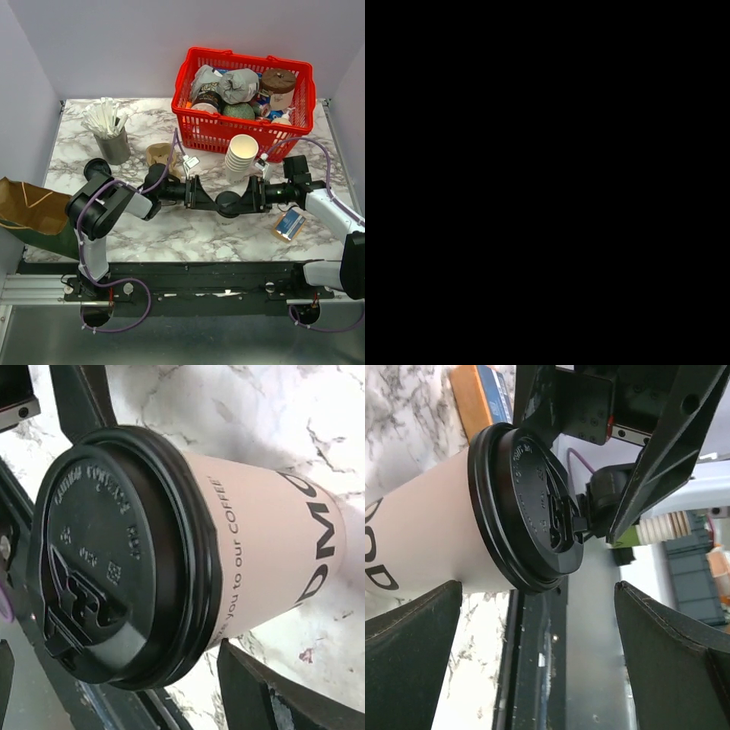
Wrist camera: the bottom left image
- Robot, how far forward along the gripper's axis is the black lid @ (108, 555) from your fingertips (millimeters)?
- 10 mm
